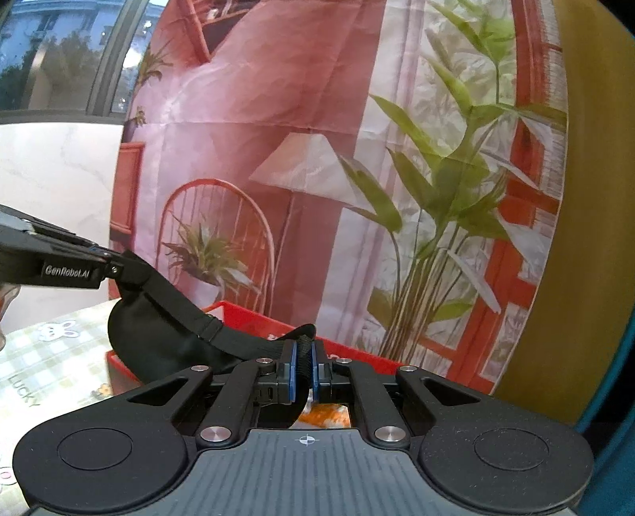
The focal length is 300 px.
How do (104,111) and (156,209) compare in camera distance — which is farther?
(104,111)

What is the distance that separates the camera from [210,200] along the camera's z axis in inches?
27.56

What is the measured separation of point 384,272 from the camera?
1.775ft

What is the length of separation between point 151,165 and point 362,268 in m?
0.712

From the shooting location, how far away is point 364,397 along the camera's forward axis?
72mm

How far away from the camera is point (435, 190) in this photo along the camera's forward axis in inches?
18.62

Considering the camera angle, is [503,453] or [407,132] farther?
[407,132]

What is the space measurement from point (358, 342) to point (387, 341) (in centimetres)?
6.1

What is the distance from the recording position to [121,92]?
3.267 ft

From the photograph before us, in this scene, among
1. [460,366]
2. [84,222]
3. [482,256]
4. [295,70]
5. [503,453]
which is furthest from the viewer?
[84,222]

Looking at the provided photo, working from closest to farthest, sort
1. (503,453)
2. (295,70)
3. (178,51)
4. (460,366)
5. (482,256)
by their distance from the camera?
(503,453) → (482,256) → (460,366) → (295,70) → (178,51)

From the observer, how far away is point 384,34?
0.442 meters

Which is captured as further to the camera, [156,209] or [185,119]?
[156,209]

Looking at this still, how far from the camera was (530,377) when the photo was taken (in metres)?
0.440

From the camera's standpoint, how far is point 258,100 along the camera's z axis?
1.952ft

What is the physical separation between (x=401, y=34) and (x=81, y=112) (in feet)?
4.353

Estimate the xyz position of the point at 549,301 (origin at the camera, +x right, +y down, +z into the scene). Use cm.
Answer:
(44.6, 4.4, 40.7)

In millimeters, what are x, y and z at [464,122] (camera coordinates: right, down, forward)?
(283, -276, 422)

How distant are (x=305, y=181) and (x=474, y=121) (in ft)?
1.159

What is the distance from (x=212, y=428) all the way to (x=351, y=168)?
1.778 ft

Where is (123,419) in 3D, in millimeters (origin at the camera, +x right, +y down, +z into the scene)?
(-43, 33, 54)

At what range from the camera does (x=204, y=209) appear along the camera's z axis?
2.341ft

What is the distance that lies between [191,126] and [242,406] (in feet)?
2.705
